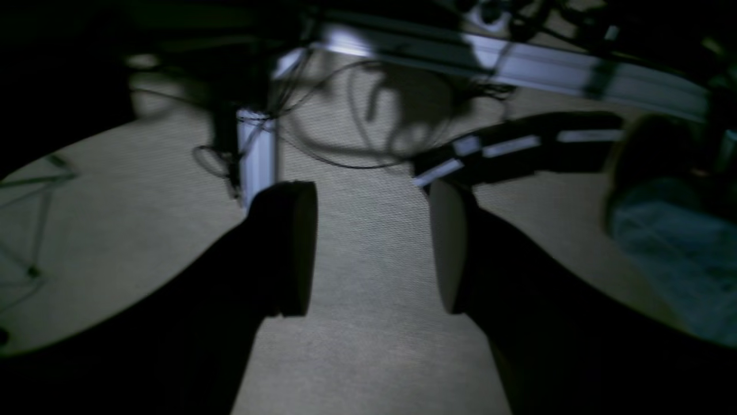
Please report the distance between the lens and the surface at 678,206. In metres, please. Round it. 0.51 metres
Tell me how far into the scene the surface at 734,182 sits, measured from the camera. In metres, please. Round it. 0.47 metres
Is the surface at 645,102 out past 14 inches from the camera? Yes
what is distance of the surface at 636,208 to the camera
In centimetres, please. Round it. 57 centimetres
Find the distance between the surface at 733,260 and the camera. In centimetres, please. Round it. 43 centimetres
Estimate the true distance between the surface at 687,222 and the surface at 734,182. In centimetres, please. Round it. 9 centimetres
